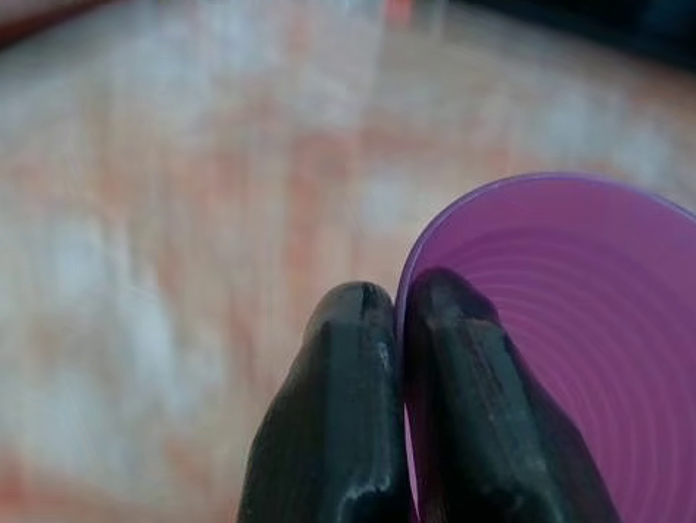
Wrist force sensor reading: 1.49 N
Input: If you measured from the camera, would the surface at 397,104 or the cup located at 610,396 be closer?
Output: cup located at 610,396
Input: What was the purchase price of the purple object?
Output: The photo cannot show that
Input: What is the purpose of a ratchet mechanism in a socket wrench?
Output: It allows the handle to swing back without turning the fastener, so the wrench need not be removed and repositioned.
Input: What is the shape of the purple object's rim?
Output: The visible part of the rim is curved, as on a round object.
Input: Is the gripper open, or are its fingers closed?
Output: Closed, gripping a rim
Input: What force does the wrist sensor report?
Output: The wrist sensor reports a force of 1.49 N.
